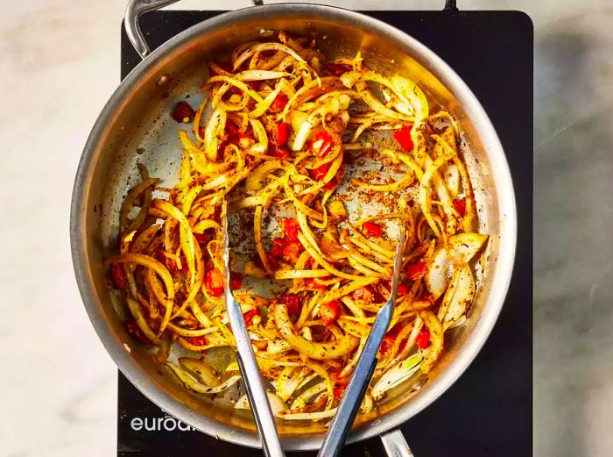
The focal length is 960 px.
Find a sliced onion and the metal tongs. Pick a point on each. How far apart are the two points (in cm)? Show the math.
Sliced onion: pixel (311, 346), depth ≈ 70.1 cm
Metal tongs: pixel (363, 366), depth ≈ 64.3 cm
Offset in the image plane ≈ 3.6 cm
Depth offset = 70.1 - 64.3 = 5.8 cm
Distance = sqrt(offset in the image plane^2 + depth offset^2) = sqrt(3.6^2 + 5.8^2) = 6.8 cm
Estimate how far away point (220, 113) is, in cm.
71.3
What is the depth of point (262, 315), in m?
0.717
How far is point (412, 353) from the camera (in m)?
0.724
